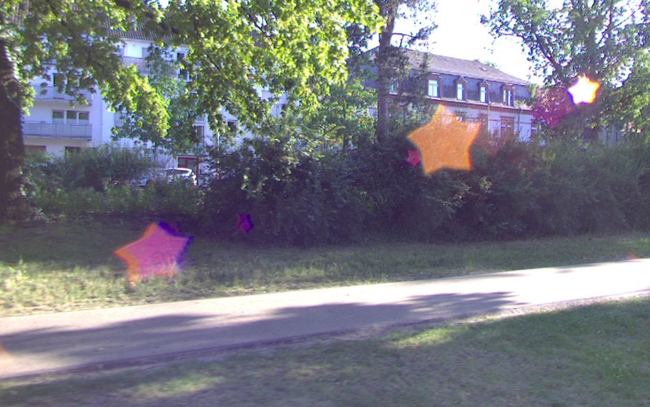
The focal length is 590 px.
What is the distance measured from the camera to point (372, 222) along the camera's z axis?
10999 mm

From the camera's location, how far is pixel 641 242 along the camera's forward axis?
38.4 feet

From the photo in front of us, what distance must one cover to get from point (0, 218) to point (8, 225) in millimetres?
152

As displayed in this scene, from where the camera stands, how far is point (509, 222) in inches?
464

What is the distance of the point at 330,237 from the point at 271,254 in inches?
67.1

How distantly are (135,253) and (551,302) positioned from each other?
5203 millimetres

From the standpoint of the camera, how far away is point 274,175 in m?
9.15

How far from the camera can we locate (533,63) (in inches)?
2067

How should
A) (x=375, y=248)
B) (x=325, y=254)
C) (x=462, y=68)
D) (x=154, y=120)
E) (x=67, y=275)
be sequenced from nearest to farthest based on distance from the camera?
(x=67, y=275), (x=325, y=254), (x=375, y=248), (x=154, y=120), (x=462, y=68)

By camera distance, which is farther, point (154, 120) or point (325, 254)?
point (154, 120)

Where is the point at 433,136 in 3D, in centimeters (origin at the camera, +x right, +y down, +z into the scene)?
(194, -114, 1059)

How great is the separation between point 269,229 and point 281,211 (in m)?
0.36

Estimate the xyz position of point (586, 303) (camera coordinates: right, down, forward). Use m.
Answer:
(2.77, 1.02, 6.31)

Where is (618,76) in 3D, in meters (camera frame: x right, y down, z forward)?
(23.02, -9.54, 46.15)

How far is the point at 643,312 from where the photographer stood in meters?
6.19

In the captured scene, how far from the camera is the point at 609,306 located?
6.38m

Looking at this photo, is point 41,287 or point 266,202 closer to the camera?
point 41,287

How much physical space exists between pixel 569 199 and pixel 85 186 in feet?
63.4

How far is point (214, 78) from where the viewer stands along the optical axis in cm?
1253

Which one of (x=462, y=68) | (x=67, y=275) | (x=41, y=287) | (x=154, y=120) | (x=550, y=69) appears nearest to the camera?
(x=41, y=287)

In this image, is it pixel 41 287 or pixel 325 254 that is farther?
pixel 325 254

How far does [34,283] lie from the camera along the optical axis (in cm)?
635

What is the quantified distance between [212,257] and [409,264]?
275cm
